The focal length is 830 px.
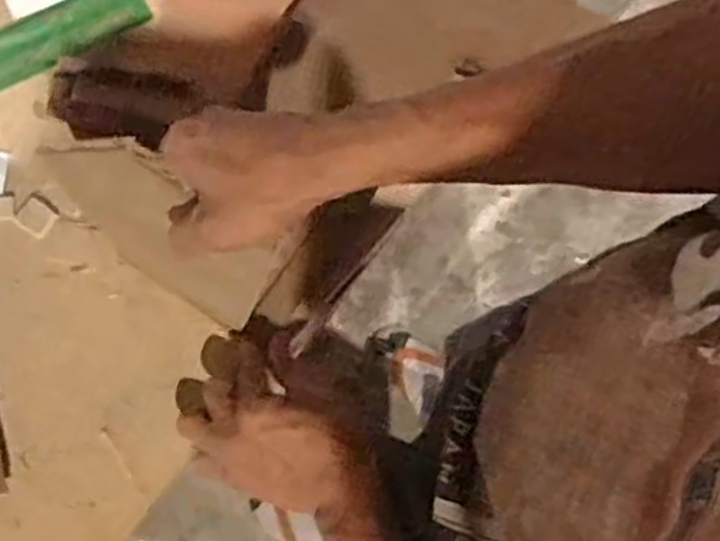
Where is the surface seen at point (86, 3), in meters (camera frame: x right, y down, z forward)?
(-0.214, -0.207, 0.641)

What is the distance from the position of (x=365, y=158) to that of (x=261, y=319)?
0.204 metres

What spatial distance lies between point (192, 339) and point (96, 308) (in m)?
0.073

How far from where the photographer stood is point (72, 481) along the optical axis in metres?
0.520

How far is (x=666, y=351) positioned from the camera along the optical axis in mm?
342

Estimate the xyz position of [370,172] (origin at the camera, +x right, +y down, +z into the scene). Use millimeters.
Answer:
(2, -46, 416)

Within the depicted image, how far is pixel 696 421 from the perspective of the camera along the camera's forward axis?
305 mm

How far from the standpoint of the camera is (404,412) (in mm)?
1293

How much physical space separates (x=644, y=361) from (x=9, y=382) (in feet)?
1.304

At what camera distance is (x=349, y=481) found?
0.486 m

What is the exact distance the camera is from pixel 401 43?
68.6cm

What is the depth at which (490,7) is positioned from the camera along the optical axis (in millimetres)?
706

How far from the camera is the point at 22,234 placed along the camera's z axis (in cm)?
56.8

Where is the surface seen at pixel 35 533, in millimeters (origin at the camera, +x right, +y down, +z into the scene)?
(-212, 172, 498)

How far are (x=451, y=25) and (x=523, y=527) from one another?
455 mm

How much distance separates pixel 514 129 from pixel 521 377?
0.370ft

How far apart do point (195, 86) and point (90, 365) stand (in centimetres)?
22.3

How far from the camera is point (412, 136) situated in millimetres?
402
